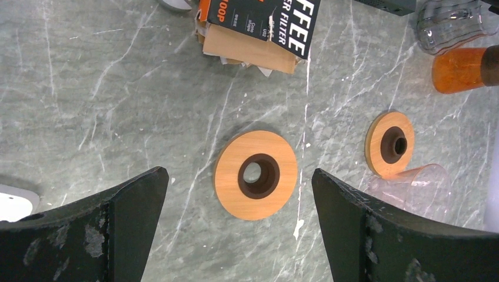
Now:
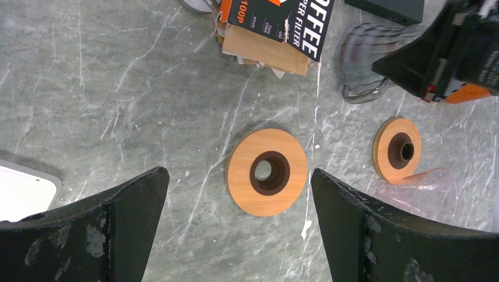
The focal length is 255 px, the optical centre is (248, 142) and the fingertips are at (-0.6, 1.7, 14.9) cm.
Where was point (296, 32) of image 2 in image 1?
[282, 28]
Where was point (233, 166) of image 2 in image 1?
[220, 171]
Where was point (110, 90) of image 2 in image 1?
[85, 97]
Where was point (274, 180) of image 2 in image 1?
[264, 182]
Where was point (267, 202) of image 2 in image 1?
[257, 205]
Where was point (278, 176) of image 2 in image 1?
[267, 178]
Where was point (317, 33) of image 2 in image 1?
[304, 29]
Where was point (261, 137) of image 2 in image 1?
[249, 140]
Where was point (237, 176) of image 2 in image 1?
[224, 181]
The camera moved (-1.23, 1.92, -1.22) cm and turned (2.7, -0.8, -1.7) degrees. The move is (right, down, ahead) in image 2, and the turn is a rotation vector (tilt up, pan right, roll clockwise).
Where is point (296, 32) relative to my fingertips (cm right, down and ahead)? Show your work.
Same point in image 1: (282, 28)
Lens distortion: small, but there's too little parallax to triangulate reliably
Estimated depth: about 30.7 cm
Right of the camera: about 5.8 cm
Down from the camera: about -13.4 cm
Offset = (right, down, depth) - fingertips = (5.8, -13.4, 30.7) - (-0.6, 1.7, 14.9) = (6.4, -15.1, 15.8) cm
Between the fingers? no
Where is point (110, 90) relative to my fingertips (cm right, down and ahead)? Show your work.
Same point in image 1: (85, 97)
Lens distortion: small
With the camera's turn undone = (85, 97) rotated by (-2.7, 0.8, 1.7) degrees = (92, 105)
Shift in x = 92 - 110 = -18 px
Pixels from centre = 92 - 248 = -156 px
Depth = (focal length * move right - pixels from centre * move ahead) / shift = (255 * (-1.23) - (-156) * (-1.22)) / (-18) = (-313.65 - 190.32) / (-18) = -503.97 / (-18) = 28.0 cm
Right of the camera: about -15.4 cm
Down from the camera: about -5.8 cm
Offset = (right, down, depth) - fingertips = (-15.4, -5.8, 28.0) - (-0.6, 1.7, 14.9) = (-14.8, -7.5, 13.1) cm
Between the fingers? no
